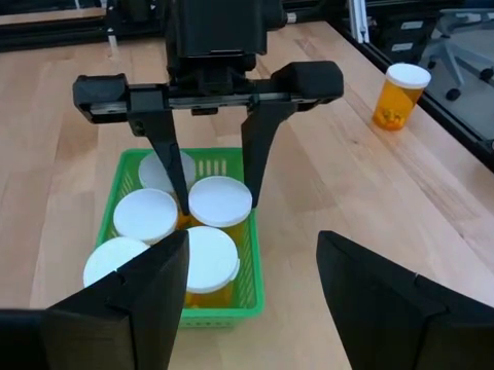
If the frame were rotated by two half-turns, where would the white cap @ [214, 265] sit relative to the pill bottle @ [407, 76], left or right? left
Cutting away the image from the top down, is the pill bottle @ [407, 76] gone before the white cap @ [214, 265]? yes
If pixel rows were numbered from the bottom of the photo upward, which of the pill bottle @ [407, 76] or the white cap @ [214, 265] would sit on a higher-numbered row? the pill bottle
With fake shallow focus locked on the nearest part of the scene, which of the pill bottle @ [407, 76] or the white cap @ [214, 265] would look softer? the pill bottle
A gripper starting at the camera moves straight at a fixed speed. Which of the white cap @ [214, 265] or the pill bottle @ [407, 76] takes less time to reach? the white cap
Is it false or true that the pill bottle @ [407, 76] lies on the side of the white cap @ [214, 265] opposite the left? true
